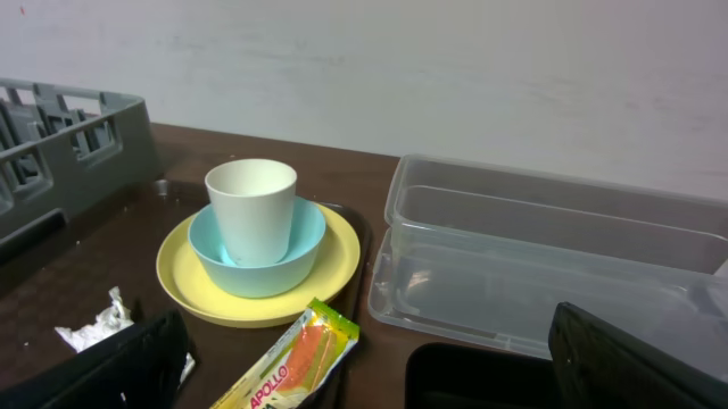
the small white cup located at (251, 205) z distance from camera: 29.3 cm
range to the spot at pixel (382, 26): 52.1 cm
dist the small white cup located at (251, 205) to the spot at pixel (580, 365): 25.5 cm
